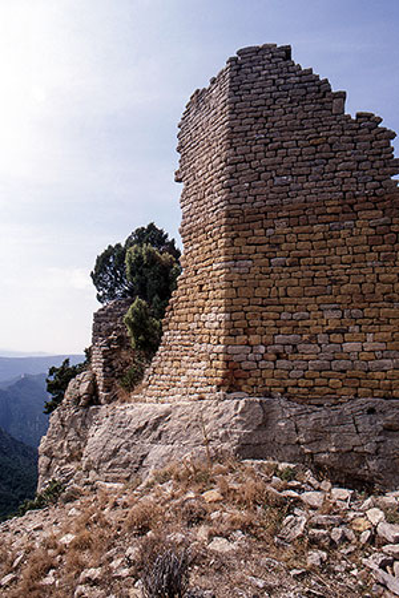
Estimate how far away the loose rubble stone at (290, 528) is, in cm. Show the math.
Edges: (280, 529), (305, 529)
Physical size ≈ 26.2 cm
Apparent size = 305 - 280 = 25 px
Focal length ≈ 370 px
Depth = focal length * physical size / apparent size = 370 * 26.2 / 25 = 387.8 cm
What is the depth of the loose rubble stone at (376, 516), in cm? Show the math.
Edges: (368, 509), (379, 523)
Physical size ≈ 19.5 cm
Apparent size = sqrt((379 - 368)^2 + (523 - 509)^2) = 18 px
Depth = focal length * physical size / apparent size = 370 * 19.5 / 18 = 400.8 cm
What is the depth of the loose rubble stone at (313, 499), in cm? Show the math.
Edges: (300, 498), (324, 498)
Physical size ≈ 29.1 cm
Apparent size = 324 - 300 = 24 px
Depth = focal length * physical size / apparent size = 370 * 29.1 / 24 = 448.6 cm
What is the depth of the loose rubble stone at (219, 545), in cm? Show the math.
Edges: (208, 543), (235, 549)
Physical size ≈ 27.7 cm
Apparent size = sqrt((235 - 208)^2 + (549 - 543)^2) = 28 px
Depth = focal length * physical size / apparent size = 370 * 27.7 / 28 = 366.0 cm
